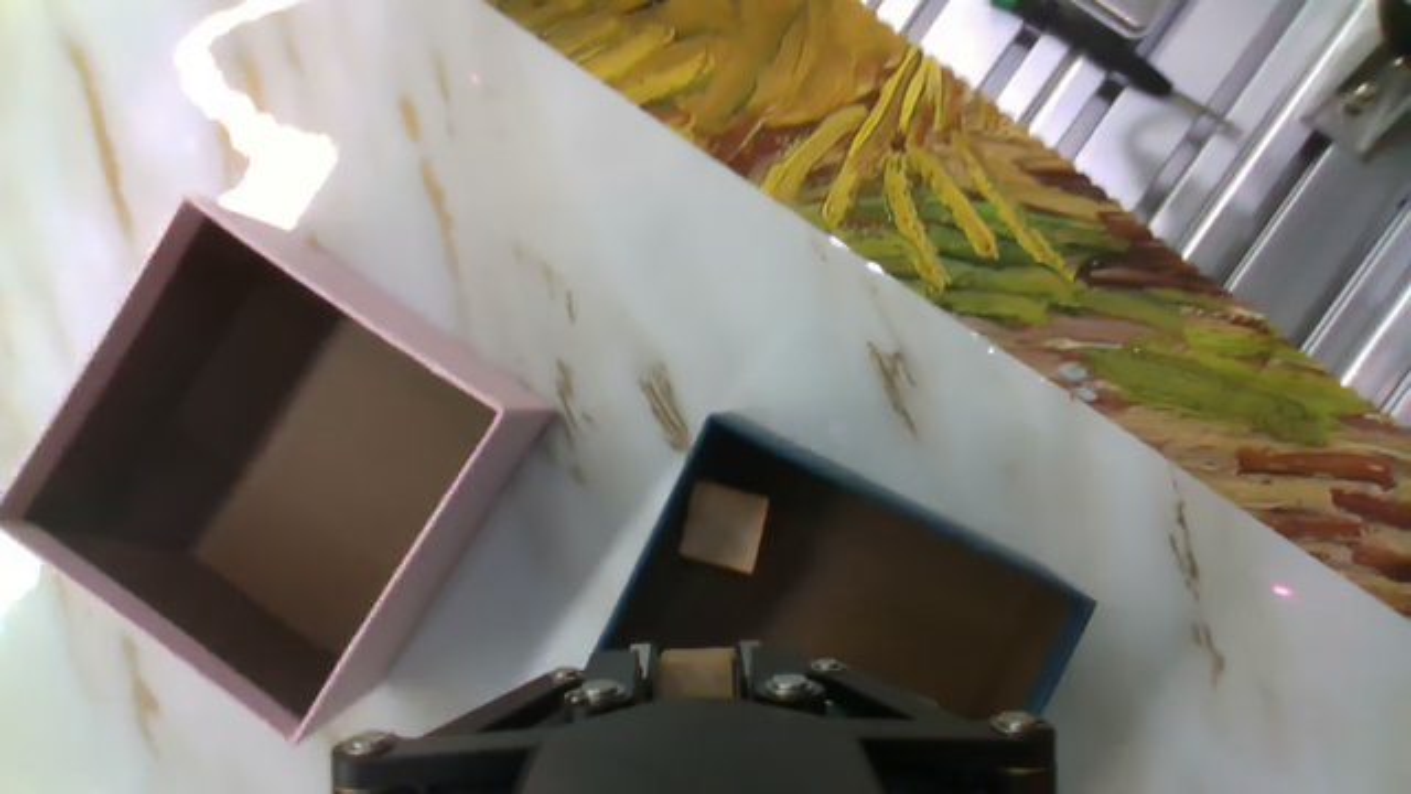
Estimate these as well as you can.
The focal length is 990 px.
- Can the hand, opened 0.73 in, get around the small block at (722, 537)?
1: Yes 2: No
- 2: No
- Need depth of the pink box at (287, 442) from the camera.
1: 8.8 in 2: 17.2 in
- 2: 17.2 in
